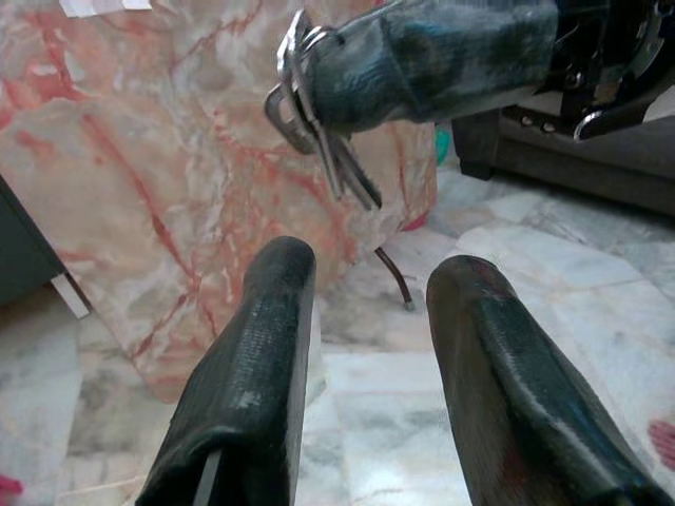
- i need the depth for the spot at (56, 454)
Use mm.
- 971mm or so.
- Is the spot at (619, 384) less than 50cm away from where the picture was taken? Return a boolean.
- False
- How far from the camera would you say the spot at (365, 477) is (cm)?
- Depth: 83.6cm.
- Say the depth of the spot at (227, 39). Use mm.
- Roughly 649mm from the viewpoint.
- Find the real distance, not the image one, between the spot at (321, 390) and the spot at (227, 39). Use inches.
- Estimated: 29.7in.
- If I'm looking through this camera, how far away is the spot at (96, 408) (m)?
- 1.064m or so.
